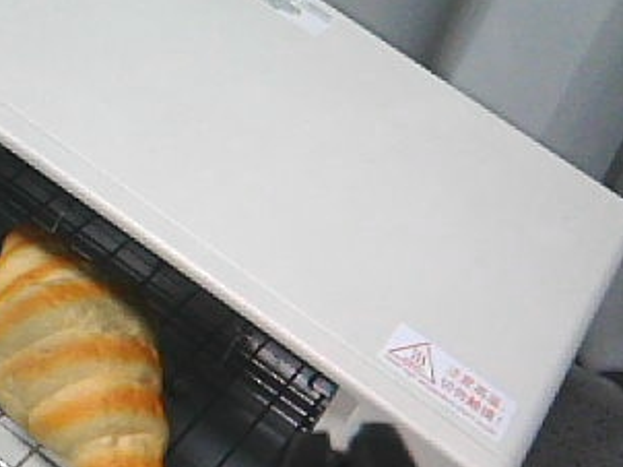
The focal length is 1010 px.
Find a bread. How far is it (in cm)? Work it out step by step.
Pixel: (64, 354)
Opposite edges: (29, 429), (139, 314)
Span in pixels = √((139 - 29)² + (429 - 314)²) = 159 px
Physical span ≈ 6.8 cm
Depth = focal length · physical span / span in pixels = 1010 · 6.8 / 159 = 43.2 cm
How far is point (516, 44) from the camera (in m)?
0.626
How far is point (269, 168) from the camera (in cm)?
43.6
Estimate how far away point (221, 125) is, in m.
0.443
